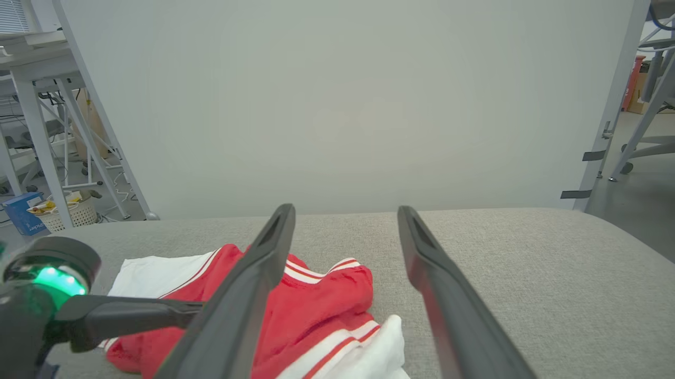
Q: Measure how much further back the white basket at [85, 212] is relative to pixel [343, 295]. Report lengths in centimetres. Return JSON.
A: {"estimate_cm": 102.6}
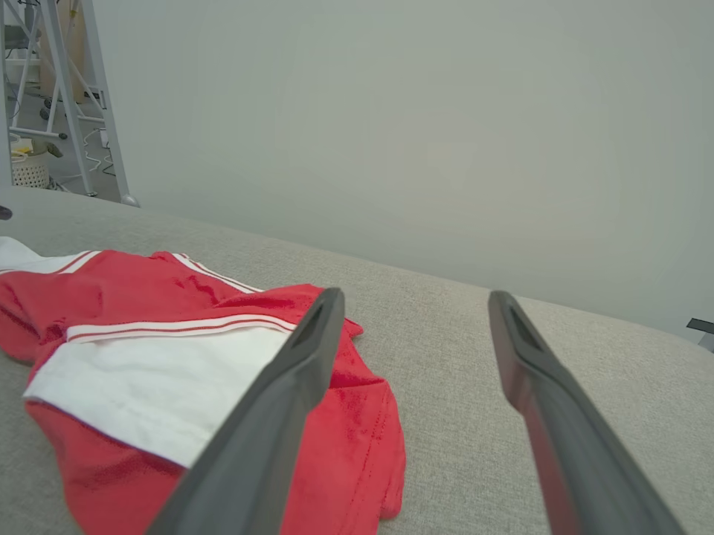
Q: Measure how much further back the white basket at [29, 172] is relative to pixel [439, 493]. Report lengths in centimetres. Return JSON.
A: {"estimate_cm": 112.2}
